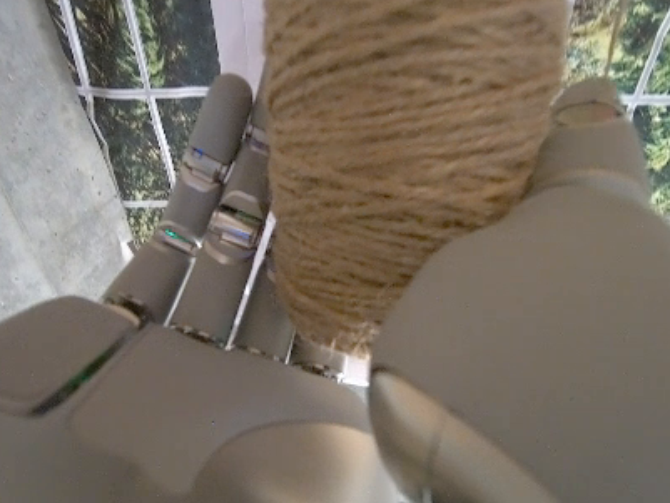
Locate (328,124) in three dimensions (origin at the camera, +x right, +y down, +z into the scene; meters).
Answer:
(-0.002, -0.022, 0.071)

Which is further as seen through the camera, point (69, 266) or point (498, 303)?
point (69, 266)

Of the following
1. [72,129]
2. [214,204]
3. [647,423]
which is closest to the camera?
[647,423]

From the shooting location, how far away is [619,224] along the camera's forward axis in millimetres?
58

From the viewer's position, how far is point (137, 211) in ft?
2.389

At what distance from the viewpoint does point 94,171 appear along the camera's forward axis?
0.741 metres

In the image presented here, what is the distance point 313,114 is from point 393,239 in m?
0.027

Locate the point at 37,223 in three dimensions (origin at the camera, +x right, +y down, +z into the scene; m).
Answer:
(-0.525, -0.046, 0.610)

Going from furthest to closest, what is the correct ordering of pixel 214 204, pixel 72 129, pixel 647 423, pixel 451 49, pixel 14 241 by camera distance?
pixel 72 129 → pixel 14 241 → pixel 214 204 → pixel 451 49 → pixel 647 423

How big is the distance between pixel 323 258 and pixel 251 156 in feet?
0.157

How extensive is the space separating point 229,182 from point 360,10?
0.060 m

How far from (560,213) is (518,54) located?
0.086 feet

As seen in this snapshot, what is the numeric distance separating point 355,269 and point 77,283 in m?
0.825

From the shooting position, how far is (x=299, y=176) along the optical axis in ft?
0.252

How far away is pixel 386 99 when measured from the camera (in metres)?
0.066

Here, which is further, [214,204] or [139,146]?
[139,146]

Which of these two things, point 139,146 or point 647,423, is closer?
point 647,423

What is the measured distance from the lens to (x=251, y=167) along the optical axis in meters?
0.110

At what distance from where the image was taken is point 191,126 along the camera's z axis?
63.2 cm

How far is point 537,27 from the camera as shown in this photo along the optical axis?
67 millimetres

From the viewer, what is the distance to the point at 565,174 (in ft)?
0.238

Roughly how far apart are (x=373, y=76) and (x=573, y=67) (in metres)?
0.602

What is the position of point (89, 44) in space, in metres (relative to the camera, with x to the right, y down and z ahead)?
(-0.397, -0.308, 0.573)
